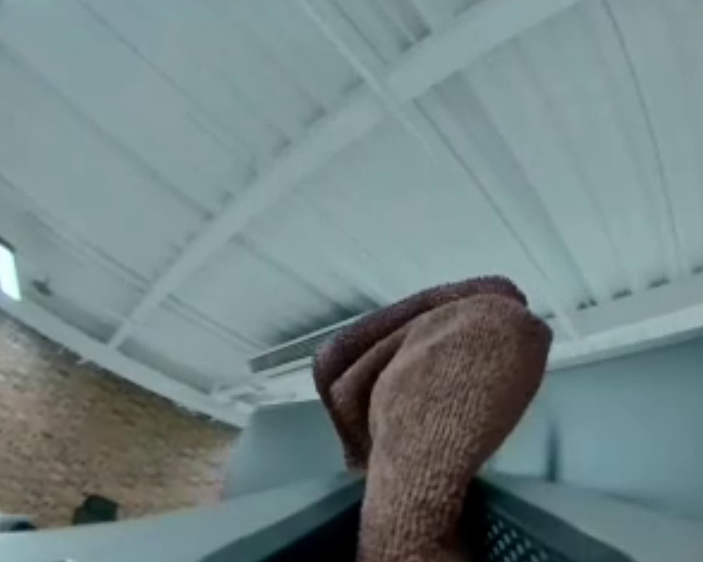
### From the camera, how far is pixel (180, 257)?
2271 millimeters

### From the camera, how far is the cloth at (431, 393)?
92 millimeters

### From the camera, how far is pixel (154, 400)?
3865 millimeters

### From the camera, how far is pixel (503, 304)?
100 millimeters

